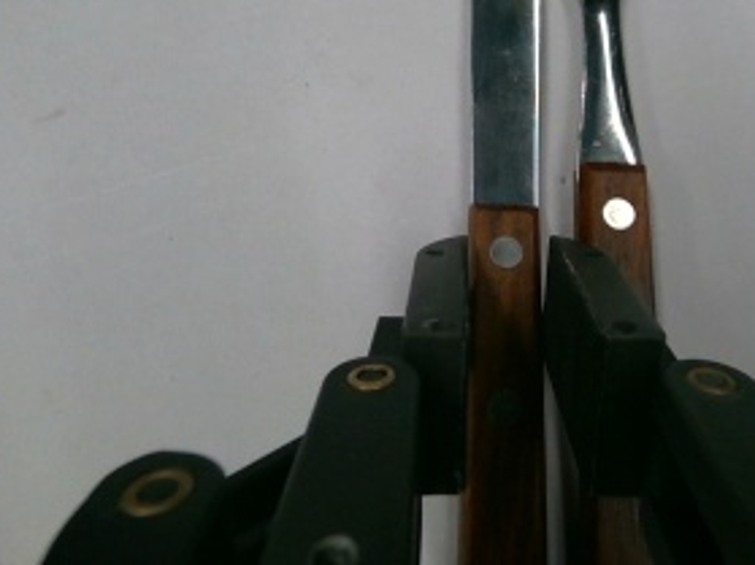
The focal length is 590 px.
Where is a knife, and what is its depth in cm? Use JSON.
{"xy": [501, 496], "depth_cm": 8.3}
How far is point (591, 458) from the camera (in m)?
0.072
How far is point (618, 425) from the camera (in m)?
0.070
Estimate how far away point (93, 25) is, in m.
0.123
